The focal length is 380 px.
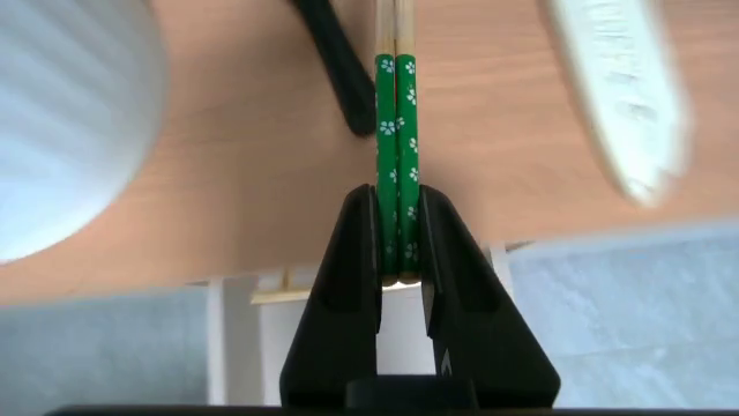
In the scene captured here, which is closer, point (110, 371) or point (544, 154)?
point (544, 154)

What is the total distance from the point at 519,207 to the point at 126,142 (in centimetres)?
19.3

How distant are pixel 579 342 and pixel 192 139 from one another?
2.996 ft

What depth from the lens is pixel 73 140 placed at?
0.181 m

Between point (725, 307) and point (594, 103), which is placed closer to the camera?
point (594, 103)

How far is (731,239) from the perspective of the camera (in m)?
0.830

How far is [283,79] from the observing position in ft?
0.633

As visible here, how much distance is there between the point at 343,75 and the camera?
0.188 metres

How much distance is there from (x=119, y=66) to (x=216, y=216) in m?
0.098

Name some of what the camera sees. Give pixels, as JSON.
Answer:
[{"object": "green chopsticks", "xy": [396, 104]}]

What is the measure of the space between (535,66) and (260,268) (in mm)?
164

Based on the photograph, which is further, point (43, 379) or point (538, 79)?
point (43, 379)

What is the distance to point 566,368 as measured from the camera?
827 mm

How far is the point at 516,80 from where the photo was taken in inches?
7.22

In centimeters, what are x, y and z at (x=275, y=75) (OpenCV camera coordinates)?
(-4.8, -6.7, 19.3)

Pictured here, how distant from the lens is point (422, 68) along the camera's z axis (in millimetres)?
186

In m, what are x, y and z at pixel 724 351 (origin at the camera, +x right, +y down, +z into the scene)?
(0.765, 0.312, 0.802)

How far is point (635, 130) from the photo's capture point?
174 millimetres
